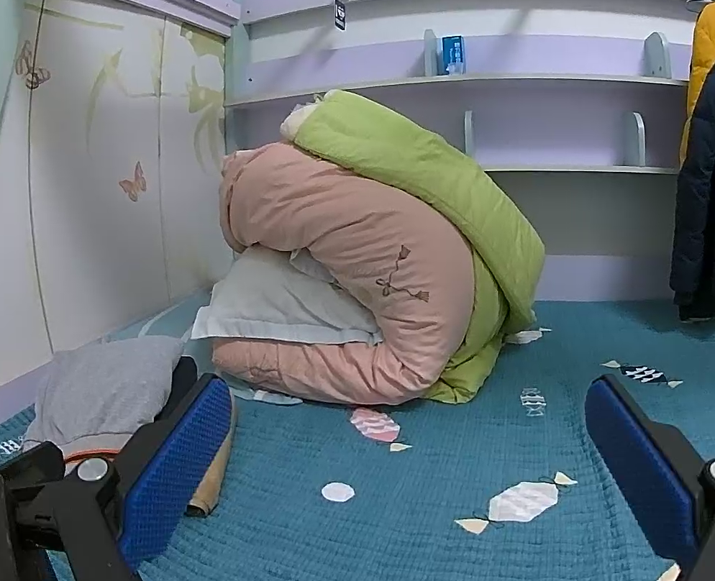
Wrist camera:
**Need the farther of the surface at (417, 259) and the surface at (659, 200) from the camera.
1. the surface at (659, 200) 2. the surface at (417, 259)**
1

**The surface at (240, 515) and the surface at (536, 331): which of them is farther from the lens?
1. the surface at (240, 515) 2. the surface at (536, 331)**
2

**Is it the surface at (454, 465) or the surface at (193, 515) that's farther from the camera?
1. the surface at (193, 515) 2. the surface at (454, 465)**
2

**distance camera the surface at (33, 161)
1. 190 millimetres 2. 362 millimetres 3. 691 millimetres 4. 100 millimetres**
3

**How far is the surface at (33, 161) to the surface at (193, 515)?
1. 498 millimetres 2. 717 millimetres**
2

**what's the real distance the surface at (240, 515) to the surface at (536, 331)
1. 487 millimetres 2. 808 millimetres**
2

